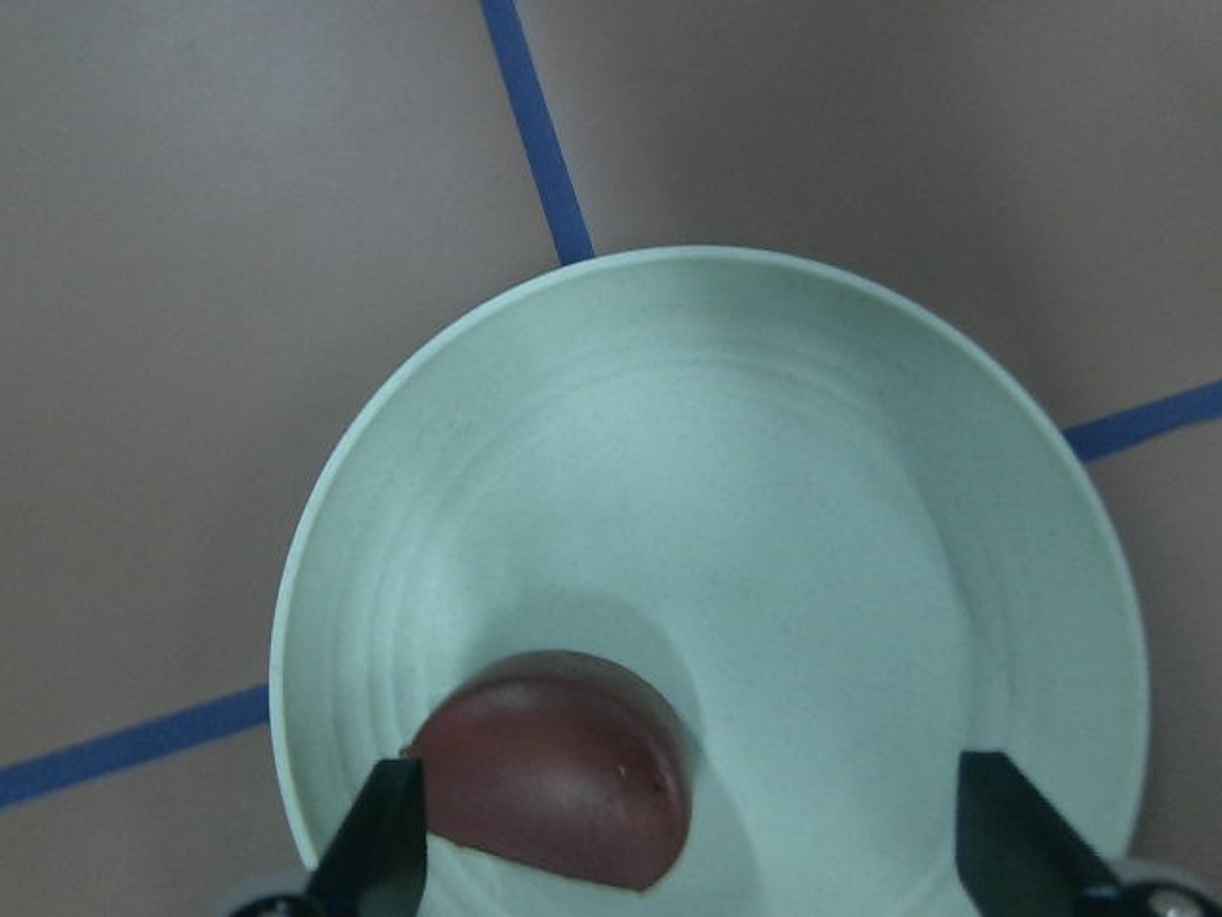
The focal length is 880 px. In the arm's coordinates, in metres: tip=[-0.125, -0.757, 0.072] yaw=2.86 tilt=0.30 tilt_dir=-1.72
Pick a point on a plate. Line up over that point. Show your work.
Plate: pixel (728, 472)
Spot straight below the gripper: (679, 751)
Gap right in the image ≈ 0.015 m
Gap up in the image ≈ 0.067 m
Image right, in the arm's axes = (cos(yaw), sin(yaw)) = (cos(2.86), sin(2.86)) = (-0.961, 0.278)
Image up, in the arm's axes = (-sin(yaw), cos(yaw)) = (-0.278, -0.961)
Move = gap right · image right + gap up · image up = 0.015 · (-0.961, 0.278) + 0.067 · (-0.278, -0.961) = (-0.033, -0.060) m
Goal = tip + move = (-0.125, -0.757) + (-0.033, -0.060) = (-0.158, -0.817) m
Length of the move = √((-0.033)² + (-0.060)²) = 0.068 m
Lined up before the move (within 0.02 m)? 0.068 ≥ 0.02, so no
